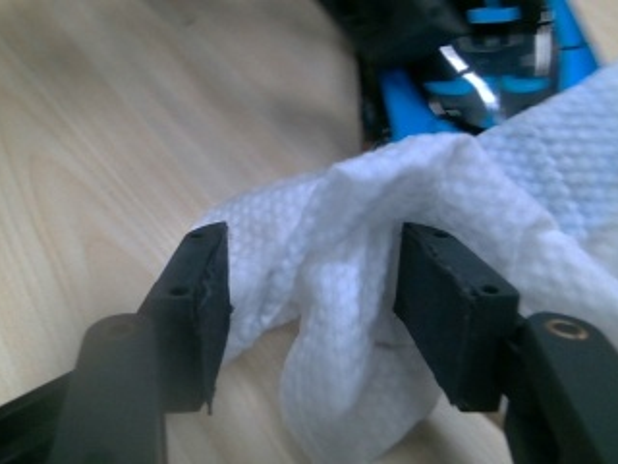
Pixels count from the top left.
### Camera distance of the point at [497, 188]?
Roughly 88 mm

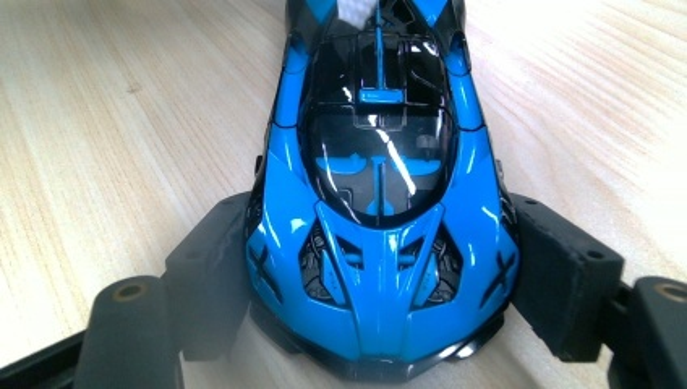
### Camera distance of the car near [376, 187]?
Roughly 78 mm

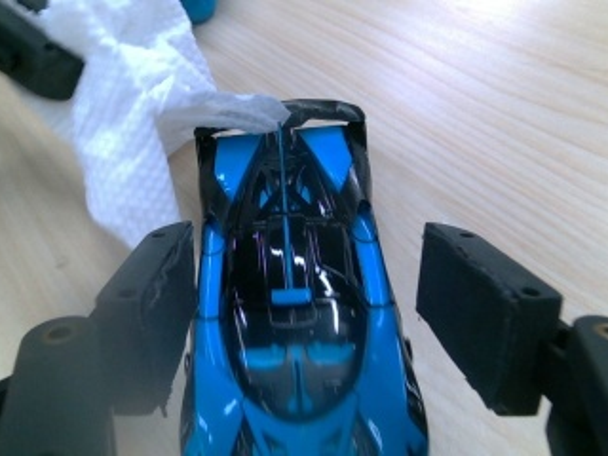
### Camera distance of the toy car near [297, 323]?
Roughly 121 mm

